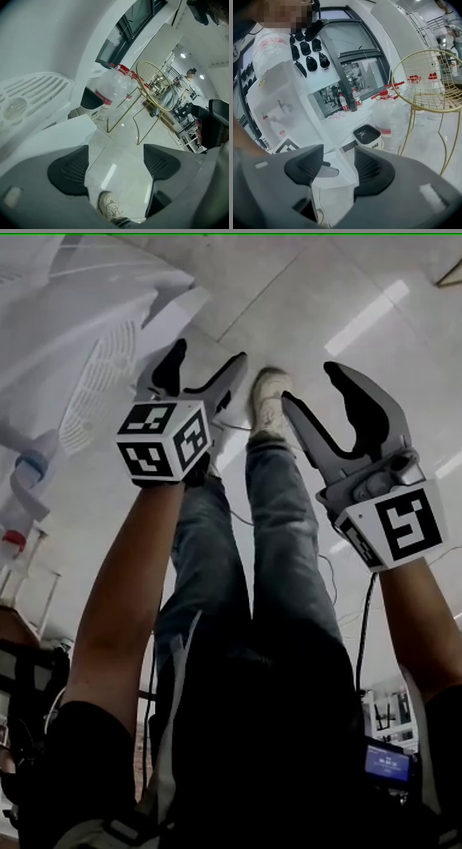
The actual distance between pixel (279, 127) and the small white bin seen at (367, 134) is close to 69 cm.
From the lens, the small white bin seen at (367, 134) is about 66 cm away.
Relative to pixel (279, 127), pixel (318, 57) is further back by 48 cm.
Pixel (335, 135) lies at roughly 64 cm from the camera.
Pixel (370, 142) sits 48 cm from the camera.
